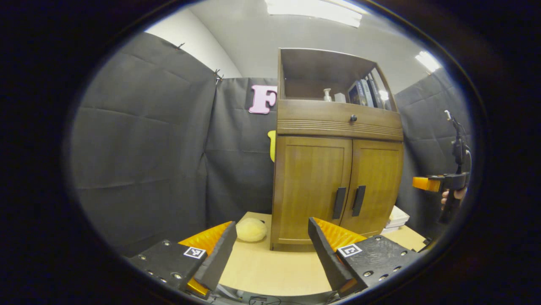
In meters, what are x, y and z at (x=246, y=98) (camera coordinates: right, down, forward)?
(-0.231, -0.580, 1.165)

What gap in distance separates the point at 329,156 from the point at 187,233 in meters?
1.11

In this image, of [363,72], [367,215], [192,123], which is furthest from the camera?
[192,123]

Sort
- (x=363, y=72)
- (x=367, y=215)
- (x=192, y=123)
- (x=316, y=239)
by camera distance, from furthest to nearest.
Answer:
(x=192, y=123) → (x=363, y=72) → (x=367, y=215) → (x=316, y=239)

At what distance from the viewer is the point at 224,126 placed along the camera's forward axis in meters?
1.15

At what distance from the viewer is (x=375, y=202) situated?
0.44 m

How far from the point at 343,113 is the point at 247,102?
92.1 cm

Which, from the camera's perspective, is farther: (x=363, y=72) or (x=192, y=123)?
(x=192, y=123)

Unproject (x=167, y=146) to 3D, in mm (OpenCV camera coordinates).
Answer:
(-670, -49, 680)

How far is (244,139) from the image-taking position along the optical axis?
1.14 m

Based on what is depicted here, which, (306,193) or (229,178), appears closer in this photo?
(306,193)

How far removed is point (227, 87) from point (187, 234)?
155.4 cm

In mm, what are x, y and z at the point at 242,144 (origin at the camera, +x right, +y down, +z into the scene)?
(-246, -82, 1137)

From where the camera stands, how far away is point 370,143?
1.487ft

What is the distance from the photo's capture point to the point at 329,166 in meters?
0.49

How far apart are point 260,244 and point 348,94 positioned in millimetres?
1156

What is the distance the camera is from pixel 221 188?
1.11m

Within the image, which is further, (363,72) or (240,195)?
(240,195)

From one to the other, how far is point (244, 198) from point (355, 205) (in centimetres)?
92.0

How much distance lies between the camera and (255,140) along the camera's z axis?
1137mm

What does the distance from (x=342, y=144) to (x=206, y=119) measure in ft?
3.62

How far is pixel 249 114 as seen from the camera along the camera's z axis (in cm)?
115.3

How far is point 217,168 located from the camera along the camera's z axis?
1117 mm
